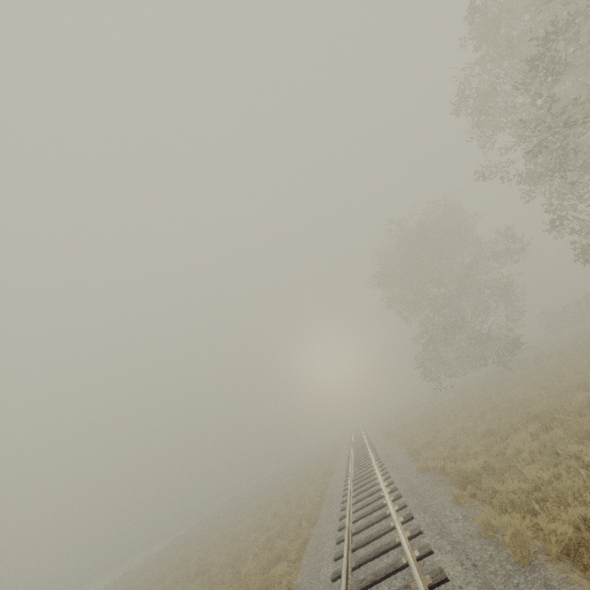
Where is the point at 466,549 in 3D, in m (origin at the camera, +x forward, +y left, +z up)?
(6.01, -3.48, -5.19)

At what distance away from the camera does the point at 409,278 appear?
3014cm

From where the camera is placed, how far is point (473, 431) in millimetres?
14734

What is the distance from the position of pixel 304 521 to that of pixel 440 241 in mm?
23712

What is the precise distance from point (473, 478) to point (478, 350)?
18745mm

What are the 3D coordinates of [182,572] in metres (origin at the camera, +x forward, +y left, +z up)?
(17.50, 6.70, -16.49)

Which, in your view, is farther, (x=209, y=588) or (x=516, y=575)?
(x=209, y=588)

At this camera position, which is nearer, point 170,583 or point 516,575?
point 516,575

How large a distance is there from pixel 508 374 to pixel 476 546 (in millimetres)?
24463

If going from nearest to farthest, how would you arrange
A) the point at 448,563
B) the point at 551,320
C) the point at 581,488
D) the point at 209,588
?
the point at 448,563 → the point at 581,488 → the point at 209,588 → the point at 551,320

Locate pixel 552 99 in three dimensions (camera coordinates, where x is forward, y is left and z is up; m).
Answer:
(9.26, -8.09, 6.15)

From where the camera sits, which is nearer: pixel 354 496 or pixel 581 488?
pixel 581 488

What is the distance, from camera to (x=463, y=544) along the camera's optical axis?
6227 mm

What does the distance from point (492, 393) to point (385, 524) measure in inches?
701

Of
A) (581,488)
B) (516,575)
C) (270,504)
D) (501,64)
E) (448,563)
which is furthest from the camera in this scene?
(270,504)

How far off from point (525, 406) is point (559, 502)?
898cm

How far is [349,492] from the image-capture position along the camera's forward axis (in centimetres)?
1323

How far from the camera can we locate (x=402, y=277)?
29.2 m

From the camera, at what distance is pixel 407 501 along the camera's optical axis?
9.60 meters

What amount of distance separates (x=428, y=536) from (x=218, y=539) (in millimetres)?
21091
